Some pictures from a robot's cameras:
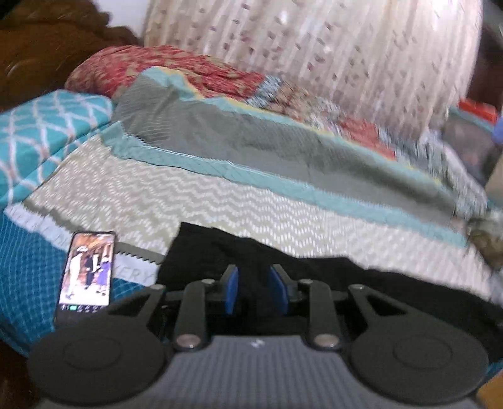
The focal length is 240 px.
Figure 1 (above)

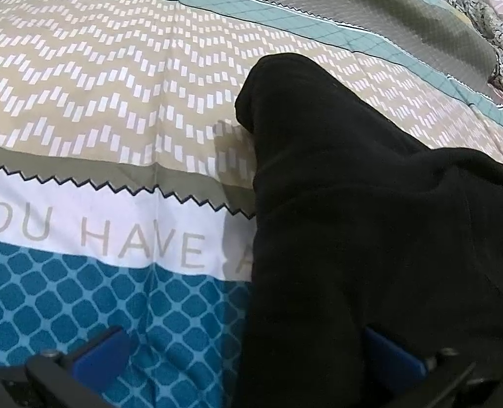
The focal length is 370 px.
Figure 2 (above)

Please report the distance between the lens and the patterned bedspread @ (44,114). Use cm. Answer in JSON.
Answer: {"answer_cm": 18.6}
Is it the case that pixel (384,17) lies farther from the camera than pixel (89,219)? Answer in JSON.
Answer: {"answer": true}
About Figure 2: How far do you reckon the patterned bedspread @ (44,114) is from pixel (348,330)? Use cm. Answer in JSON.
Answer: {"answer_cm": 19.5}
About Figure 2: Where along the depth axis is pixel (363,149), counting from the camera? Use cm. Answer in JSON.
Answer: {"answer_cm": 16.4}
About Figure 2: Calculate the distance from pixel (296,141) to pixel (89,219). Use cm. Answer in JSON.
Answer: {"answer_cm": 10.1}
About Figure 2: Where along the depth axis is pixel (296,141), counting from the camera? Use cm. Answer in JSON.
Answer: {"answer_cm": 16.8}
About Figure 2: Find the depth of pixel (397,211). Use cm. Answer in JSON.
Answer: {"answer_cm": 14.5}
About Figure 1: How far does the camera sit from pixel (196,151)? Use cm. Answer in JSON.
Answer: {"answer_cm": 59.9}
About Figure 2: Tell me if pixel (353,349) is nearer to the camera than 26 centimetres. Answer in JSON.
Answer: {"answer": true}
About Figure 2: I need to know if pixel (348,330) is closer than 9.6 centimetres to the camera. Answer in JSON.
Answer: {"answer": false}
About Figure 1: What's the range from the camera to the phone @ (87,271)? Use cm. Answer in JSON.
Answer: {"answer_cm": 23.4}
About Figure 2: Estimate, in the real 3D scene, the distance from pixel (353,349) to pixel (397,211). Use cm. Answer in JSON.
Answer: {"answer_cm": 6.1}
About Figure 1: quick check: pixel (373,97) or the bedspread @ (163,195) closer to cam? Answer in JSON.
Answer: {"answer": "bedspread @ (163,195)"}
